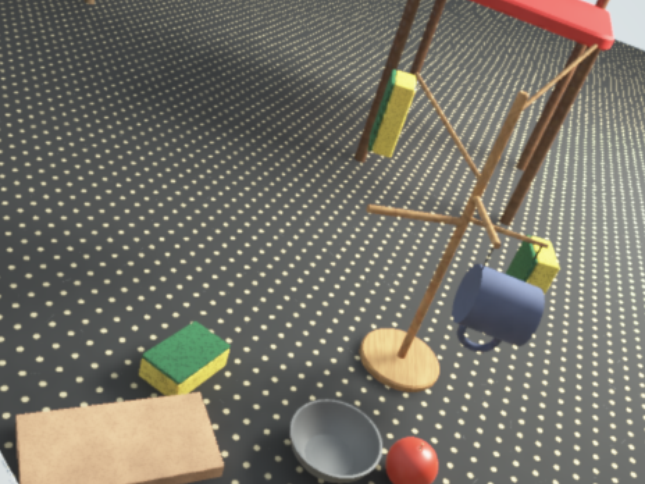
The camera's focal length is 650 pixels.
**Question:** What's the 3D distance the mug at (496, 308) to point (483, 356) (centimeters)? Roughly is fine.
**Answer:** about 39 cm

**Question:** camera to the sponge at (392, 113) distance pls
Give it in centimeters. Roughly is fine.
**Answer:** about 95 cm

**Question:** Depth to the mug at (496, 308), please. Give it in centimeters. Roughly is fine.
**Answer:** about 72 cm

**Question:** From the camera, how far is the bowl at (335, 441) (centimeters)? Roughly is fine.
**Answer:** about 84 cm

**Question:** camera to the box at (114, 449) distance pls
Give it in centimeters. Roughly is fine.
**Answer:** about 73 cm

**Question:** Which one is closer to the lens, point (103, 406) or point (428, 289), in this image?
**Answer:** point (103, 406)

